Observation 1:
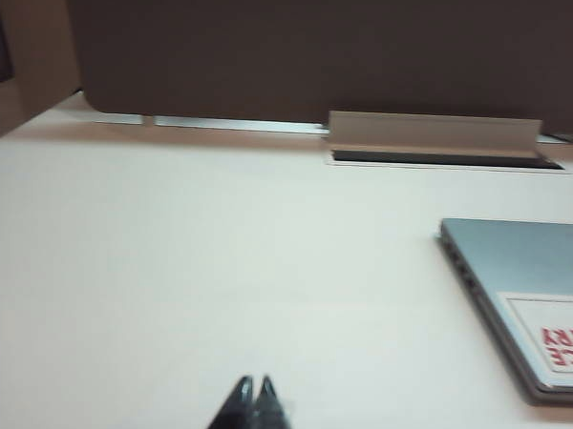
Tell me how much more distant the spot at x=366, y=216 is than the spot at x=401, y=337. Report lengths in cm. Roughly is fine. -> 18 cm more distance.
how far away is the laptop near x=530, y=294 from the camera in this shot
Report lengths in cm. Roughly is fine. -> It's roughly 36 cm from the lens.
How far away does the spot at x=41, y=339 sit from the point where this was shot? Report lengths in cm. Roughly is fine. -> Estimated at 32 cm.
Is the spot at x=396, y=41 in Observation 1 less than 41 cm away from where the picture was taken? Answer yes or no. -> no
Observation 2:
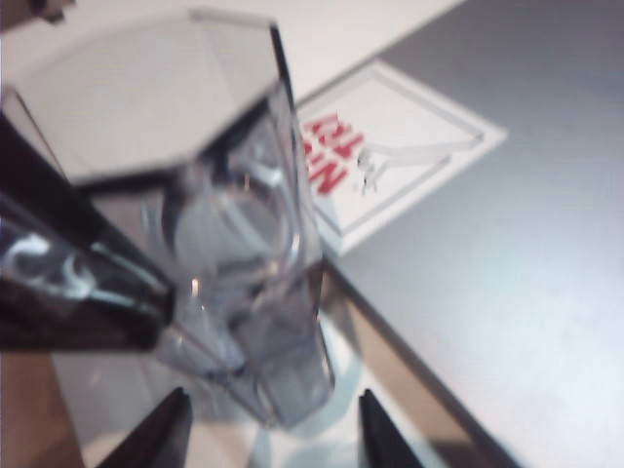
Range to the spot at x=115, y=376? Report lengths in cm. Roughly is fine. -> That's 18 cm.
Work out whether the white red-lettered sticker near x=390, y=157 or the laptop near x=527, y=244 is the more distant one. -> The white red-lettered sticker is the farther one.
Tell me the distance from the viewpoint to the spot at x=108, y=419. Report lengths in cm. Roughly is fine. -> Maybe 17 cm.
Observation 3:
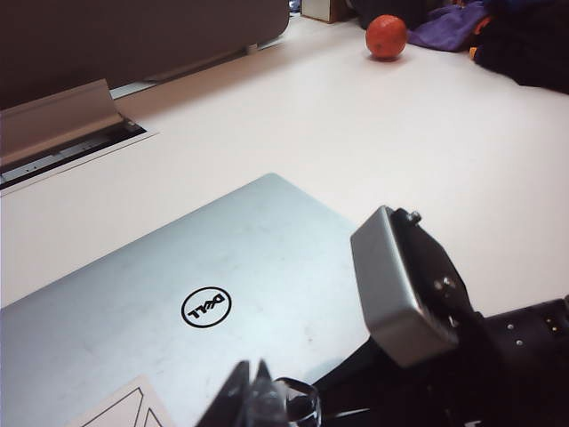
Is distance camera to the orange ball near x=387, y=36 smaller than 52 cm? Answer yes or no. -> no
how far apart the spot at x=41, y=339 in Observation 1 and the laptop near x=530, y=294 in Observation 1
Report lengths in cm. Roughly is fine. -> It comes to 38 cm.
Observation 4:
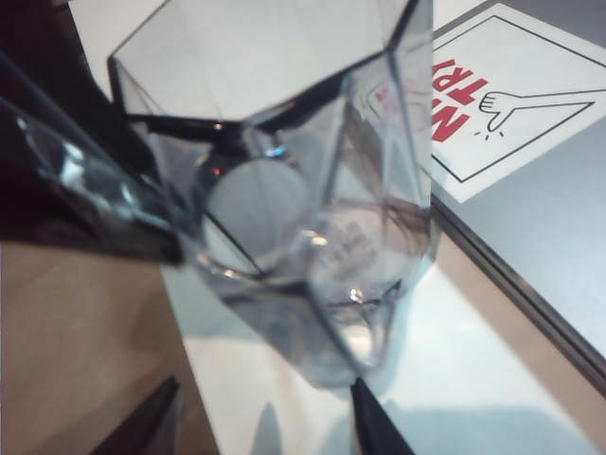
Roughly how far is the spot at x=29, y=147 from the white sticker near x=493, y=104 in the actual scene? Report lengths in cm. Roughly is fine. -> Around 17 cm.
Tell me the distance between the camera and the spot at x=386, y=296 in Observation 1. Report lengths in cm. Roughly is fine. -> Somewhere near 38 cm.
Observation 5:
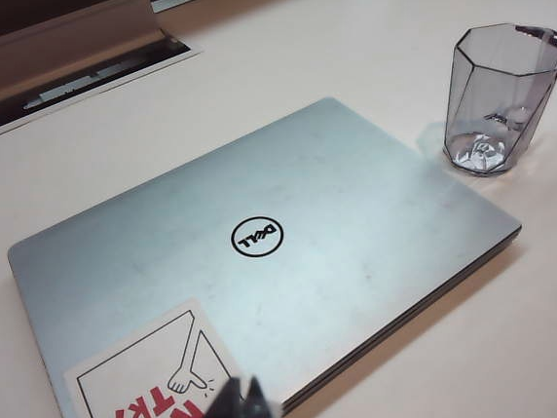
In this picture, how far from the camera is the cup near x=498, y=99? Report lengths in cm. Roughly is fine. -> It's roughly 33 cm from the lens.
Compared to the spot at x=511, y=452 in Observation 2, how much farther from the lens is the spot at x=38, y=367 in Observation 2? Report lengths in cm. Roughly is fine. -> Roughly 7 cm.
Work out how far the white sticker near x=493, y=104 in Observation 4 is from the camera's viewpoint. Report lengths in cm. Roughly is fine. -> 18 cm or so.
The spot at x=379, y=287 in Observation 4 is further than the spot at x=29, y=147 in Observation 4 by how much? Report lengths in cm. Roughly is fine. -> Roughly 9 cm.
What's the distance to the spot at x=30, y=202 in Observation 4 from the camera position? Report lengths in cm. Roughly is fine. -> It's about 8 cm away.
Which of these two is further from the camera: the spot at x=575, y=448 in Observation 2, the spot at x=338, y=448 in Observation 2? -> Farther: the spot at x=338, y=448 in Observation 2
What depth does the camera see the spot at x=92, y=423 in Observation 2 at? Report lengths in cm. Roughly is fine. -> Close to 17 cm.
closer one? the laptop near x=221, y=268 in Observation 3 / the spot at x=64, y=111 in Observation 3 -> the laptop near x=221, y=268 in Observation 3
